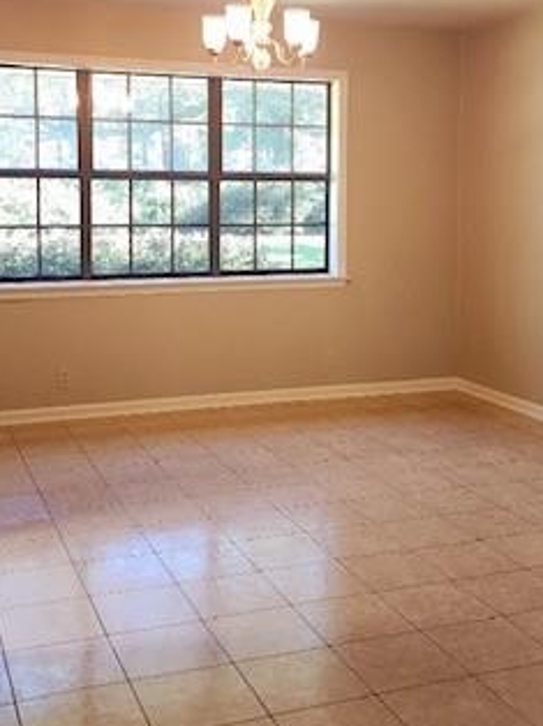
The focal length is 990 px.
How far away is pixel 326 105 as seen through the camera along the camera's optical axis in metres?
6.42

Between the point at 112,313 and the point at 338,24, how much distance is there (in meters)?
2.35

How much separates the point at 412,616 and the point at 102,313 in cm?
322

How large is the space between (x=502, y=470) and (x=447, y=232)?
226cm

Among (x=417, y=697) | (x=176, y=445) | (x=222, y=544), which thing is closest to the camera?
(x=417, y=697)

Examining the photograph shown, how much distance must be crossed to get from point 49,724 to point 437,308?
15.2 ft

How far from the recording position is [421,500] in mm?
4524

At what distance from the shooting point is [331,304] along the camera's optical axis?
256 inches

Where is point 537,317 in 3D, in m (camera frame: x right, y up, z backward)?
(1.61, 0.28, -5.94)

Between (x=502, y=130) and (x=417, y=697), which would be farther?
(x=502, y=130)

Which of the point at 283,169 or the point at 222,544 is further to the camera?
the point at 283,169

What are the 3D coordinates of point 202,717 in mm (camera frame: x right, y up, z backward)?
(-181, -927, -2717)

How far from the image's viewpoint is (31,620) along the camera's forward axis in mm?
3313

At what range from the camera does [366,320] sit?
660cm

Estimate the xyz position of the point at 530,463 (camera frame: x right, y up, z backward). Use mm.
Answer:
(1324, -506, -5093)

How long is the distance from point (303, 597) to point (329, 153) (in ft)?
12.2

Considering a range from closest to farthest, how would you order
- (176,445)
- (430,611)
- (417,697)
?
1. (417,697)
2. (430,611)
3. (176,445)

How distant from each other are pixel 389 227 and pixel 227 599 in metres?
3.67

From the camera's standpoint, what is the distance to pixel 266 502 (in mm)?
4496

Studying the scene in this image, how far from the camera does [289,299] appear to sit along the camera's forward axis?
6.38 meters

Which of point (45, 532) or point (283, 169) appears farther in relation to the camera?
point (283, 169)

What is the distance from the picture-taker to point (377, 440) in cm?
557

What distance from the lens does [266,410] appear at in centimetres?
625
